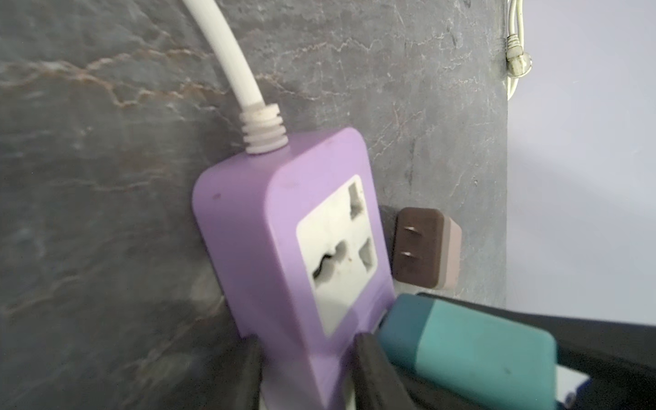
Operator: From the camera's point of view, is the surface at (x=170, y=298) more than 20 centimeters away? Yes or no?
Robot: no
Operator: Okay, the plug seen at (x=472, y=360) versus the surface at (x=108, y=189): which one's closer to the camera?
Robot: the surface at (x=108, y=189)
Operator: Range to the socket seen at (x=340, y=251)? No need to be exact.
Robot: 10 centimeters
